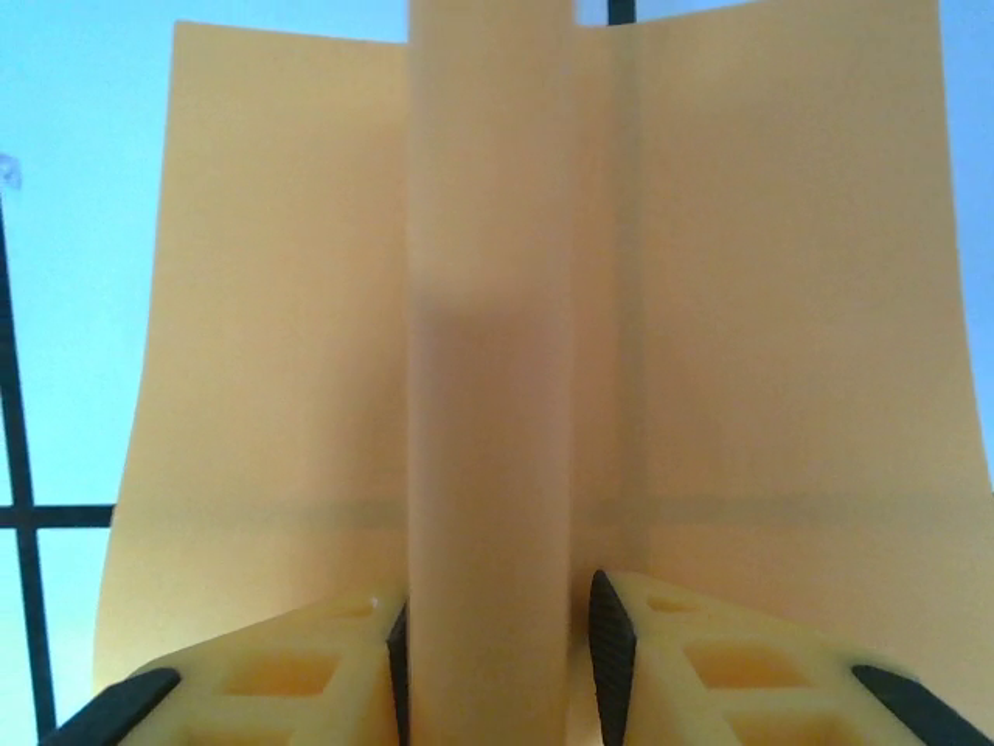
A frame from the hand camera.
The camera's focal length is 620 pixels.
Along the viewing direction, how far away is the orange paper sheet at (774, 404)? Somewhere near 9.2 centimetres.
